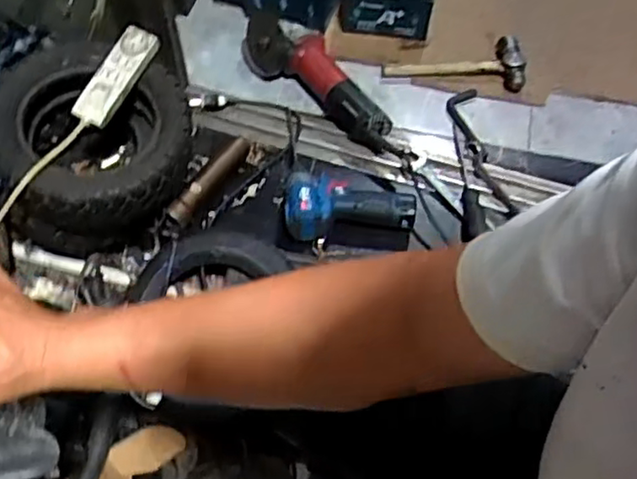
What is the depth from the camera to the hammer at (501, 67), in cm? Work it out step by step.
Edge pixels: (381, 67), (524, 84)
Actual size across the line of sight ≈ 24.5 cm
Size in pixels = √((524 − 381)² + (84 − 67)²) = 144 px
Focal length ≈ 670 px
Depth = focal length × actual size / size in pixels = 670 × 24.5 / 144 = 114.0 cm
